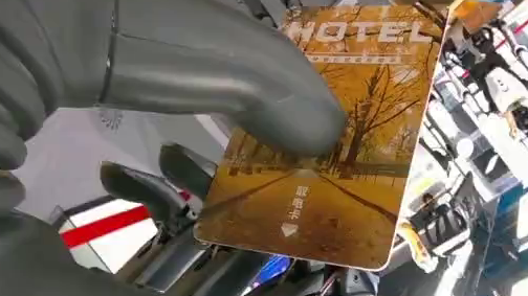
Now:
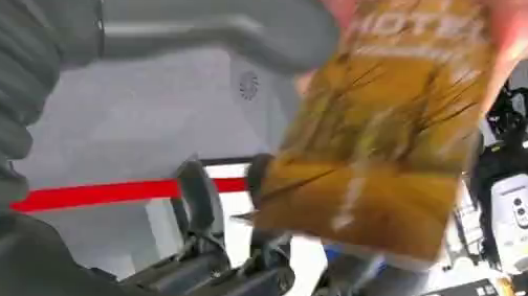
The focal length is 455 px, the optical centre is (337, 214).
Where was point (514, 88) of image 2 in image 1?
hidden
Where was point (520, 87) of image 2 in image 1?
hidden
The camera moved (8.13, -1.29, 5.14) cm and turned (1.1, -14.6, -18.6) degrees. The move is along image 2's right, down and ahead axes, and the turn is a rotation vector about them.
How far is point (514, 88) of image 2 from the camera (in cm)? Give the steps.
Match in image 1: hidden, so can't triangulate
Depth: about 204.6 cm
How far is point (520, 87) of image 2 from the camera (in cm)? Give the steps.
Match in image 1: hidden, so can't triangulate
Depth: about 204.3 cm
